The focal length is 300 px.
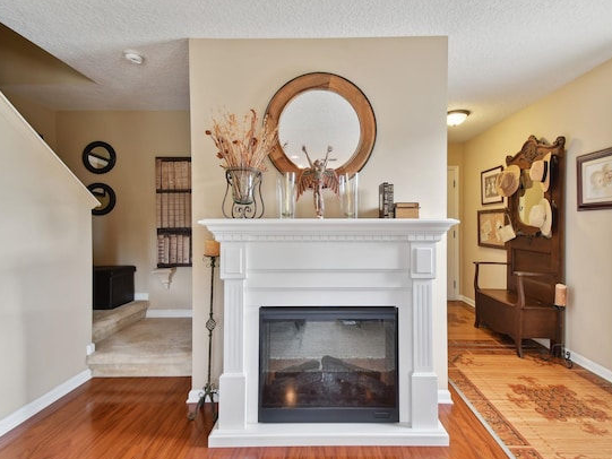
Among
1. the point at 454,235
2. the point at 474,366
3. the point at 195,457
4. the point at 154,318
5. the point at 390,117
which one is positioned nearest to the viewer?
the point at 195,457

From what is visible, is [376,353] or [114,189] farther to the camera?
[114,189]

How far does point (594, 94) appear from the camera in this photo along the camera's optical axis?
2412 mm

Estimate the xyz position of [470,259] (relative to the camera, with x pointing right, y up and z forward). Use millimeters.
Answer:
(2470, -446, 4422)

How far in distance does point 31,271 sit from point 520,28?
11.9 feet

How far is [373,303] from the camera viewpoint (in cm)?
182

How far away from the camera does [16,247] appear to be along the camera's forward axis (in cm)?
202

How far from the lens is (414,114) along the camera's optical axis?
210cm

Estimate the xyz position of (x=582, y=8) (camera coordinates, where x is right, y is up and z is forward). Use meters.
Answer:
(1.66, 1.33, 1.73)

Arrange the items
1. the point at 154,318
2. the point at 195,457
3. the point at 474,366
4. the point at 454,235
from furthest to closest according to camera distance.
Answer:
the point at 454,235 > the point at 154,318 > the point at 474,366 > the point at 195,457

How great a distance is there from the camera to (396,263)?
5.89 feet

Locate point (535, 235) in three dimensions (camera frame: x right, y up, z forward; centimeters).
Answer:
(238, -6, 301)

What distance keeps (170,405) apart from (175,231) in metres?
1.93

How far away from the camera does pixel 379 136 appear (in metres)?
2.13

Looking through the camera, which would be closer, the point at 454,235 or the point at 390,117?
the point at 390,117

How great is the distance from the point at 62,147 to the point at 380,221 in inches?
153

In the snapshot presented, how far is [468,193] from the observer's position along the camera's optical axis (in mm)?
4444

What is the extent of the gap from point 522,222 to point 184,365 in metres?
3.61

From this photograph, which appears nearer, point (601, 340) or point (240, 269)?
point (240, 269)

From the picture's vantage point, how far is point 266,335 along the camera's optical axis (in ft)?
6.20

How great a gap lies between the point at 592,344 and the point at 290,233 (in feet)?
8.96

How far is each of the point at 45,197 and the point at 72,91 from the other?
149 cm

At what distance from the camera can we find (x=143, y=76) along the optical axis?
106 inches
